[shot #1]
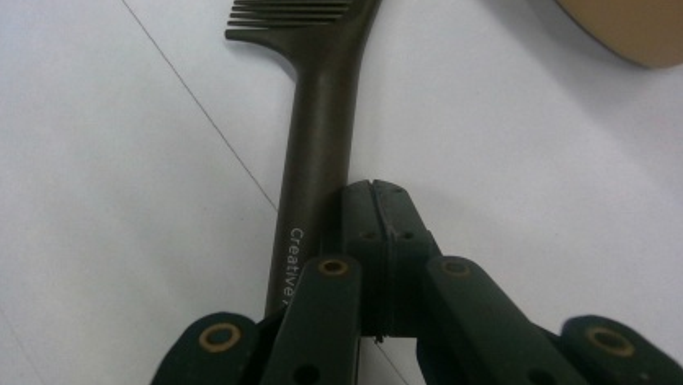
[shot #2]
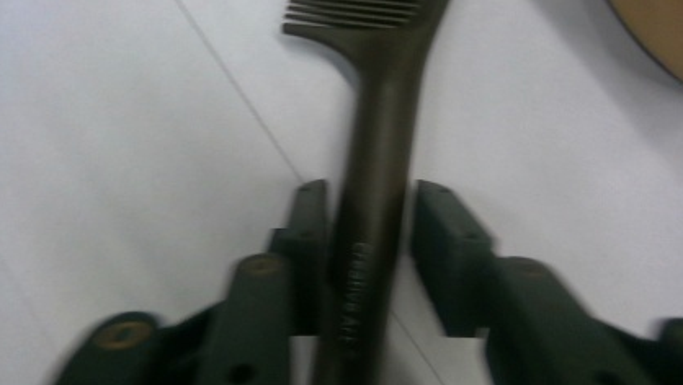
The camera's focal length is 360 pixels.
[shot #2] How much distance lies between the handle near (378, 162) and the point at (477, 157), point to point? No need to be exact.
4 cm.
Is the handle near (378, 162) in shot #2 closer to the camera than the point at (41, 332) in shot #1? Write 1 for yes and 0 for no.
1
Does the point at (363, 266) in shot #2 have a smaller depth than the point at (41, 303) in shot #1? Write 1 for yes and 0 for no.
1
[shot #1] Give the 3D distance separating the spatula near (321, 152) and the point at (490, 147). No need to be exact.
5 cm.
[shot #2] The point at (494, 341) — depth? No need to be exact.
6 cm.
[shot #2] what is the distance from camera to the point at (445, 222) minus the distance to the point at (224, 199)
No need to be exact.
-4 cm.
